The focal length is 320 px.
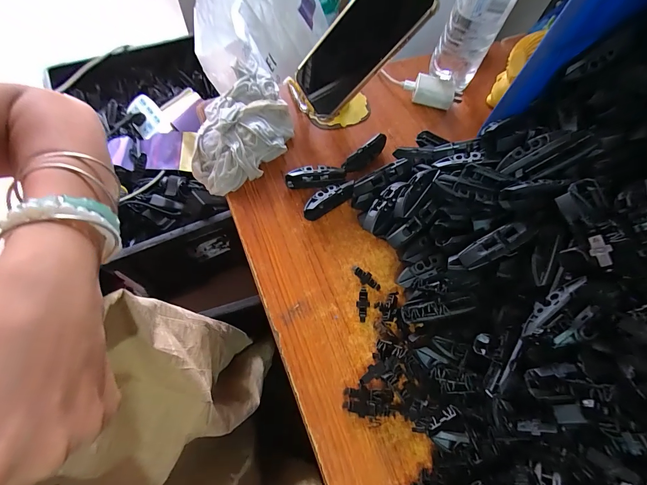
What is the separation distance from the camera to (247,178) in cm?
38.0

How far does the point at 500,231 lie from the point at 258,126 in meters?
0.284

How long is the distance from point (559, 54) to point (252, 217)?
0.345 metres

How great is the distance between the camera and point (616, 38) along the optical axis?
1.018 feet

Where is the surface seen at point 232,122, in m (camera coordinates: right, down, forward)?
(-0.106, -0.140, 0.379)

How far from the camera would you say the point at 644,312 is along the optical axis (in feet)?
0.770

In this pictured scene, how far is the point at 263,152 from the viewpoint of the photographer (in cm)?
38.0

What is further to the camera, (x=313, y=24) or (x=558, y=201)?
(x=313, y=24)

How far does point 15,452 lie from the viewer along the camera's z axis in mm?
128

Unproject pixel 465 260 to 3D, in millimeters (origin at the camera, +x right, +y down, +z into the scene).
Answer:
(131, 17, 299)

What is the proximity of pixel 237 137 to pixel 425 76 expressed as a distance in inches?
11.18

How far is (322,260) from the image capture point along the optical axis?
357 millimetres

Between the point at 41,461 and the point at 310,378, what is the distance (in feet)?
0.670

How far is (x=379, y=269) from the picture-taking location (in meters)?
0.356

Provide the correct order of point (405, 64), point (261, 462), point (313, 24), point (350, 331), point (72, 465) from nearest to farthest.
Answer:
point (72, 465), point (350, 331), point (405, 64), point (261, 462), point (313, 24)

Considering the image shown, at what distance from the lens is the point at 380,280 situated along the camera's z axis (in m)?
0.351

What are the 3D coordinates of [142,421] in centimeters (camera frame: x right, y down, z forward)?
(-16.6, 16.4, 29.8)

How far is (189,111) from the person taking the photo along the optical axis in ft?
2.498

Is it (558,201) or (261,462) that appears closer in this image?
(558,201)

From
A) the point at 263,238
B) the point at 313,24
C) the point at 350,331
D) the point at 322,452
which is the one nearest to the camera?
the point at 322,452

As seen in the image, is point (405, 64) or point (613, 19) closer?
point (613, 19)

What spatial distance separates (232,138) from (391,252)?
0.742 ft

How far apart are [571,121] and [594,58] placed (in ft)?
0.210
